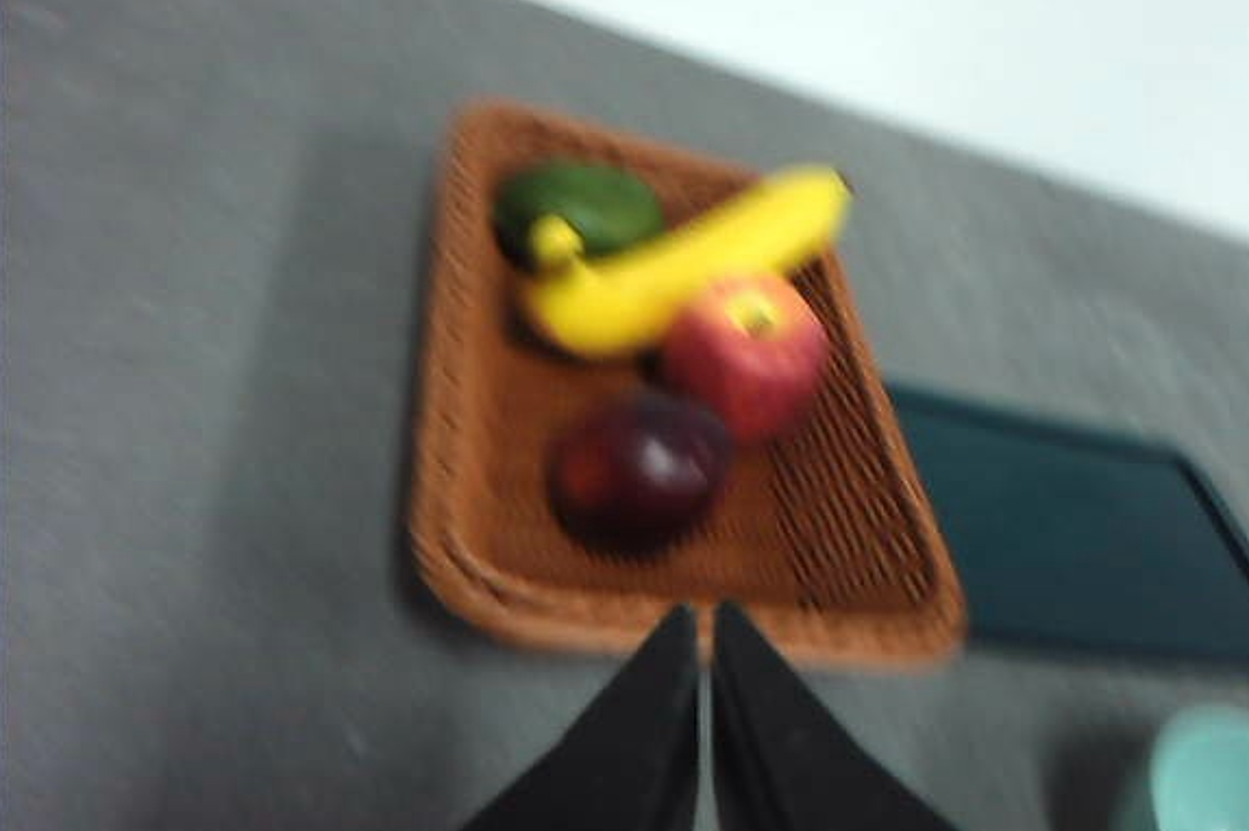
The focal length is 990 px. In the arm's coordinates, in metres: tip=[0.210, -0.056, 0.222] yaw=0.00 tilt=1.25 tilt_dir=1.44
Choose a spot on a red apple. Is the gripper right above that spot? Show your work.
Red apple: at (745, 353)
Where the gripper would land: below the image
Gap right in the image ≈ 0.065 m
Gap up in the image ≈ 0.237 m
Image right, in the arm's axes = (cos(yaw), sin(yaw)) = (cos(0.00), sin(0.00)) = (1.000, 0.000)
Image up, in the arm's axes = (-sin(yaw), cos(yaw)) = (0.000, 1.000)
Move = gap right × image right + gap up × image up = 0.065 × (1.000, 0.000) + 0.237 × (0.000, 1.000) = (0.065, 0.237) m
New position = tip + move = (0.210, -0.056) + (0.065, 0.237) = (0.275, 0.181) m
Distance to move = √(0.065² + 0.237²) = 0.246 m
Lined up (within 0.02 m)? 0.246 ≥ 0.02, so no
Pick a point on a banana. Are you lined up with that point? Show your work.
Banana: at (679, 264)
Where the gripper would land: below the image
Gap right in the image ≈ 0.039 m
Gap up in the image ≈ 0.300 m
Image right, in the arm's axes = (cos(yaw), sin(yaw)) = (cos(0.00), sin(0.00)) = (1.000, 0.000)
Image up, in the arm's axes = (-sin(yaw), cos(yaw)) = (0.000, 1.000)
Move = gap right × image right + gap up × image up = 0.039 × (1.000, 0.000) + 0.300 × (0.000, 1.000) = (0.039, 0.300) m
New position = tip + move = (0.210, -0.056) + (0.039, 0.300) = (0.249, 0.244) m
Distance to move = √(0.039² + 0.300²) = 0.303 m
Lined up (within 0.02 m)? 0.303 ≥ 0.02, so no
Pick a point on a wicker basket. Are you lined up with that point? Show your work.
Wicker basket: at (462, 418)
Where the gripper would land: below the image
Gap right in the image ≈ -0.034 m
Gap up in the image ≈ 0.166 m
Image right, in the arm's axes = (cos(yaw), sin(yaw)) = (cos(0.00), sin(0.00)) = (1.000, 0.000)
Image up, in the arm's axes = (-sin(yaw), cos(yaw)) = (0.000, 1.000)
Move = gap right × image right + gap up × image up = -0.034 × (1.000, 0.000) + 0.166 × (0.000, 1.000) = (-0.034, 0.166) m
New position = tip + move = (0.210, -0.056) + (-0.034, 0.166) = (0.176, 0.110) m
Distance to move = √((-0.034)² + 0.166²) = 0.169 m
Lined up (within 0.02 m)? 0.169 ≥ 0.02, so no
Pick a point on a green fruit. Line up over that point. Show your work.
Green fruit: at (577, 207)
Where the gripper would land: below the image
Gap right in the image ≈ -0.010 m
Gap up in the image ≈ 0.318 m
Image right, in the arm's axes = (cos(yaw), sin(yaw)) = (cos(0.00), sin(0.00)) = (1.000, 0.000)
Image up, in the arm's axes = (-sin(yaw), cos(yaw)) = (0.000, 1.000)
Move = gap right × image right + gap up × image up = -0.010 × (1.000, 0.000) + 0.318 × (0.000, 1.000) = (-0.010, 0.318) m
New position = tip + move = (0.210, -0.056) + (-0.010, 0.318) = (0.200, 0.262) m
Distance to move = √((-0.010)² + 0.318²) = 0.318 m
Lined up before moving (within 0.02 m)? 0.318 ≥ 0.02, so no
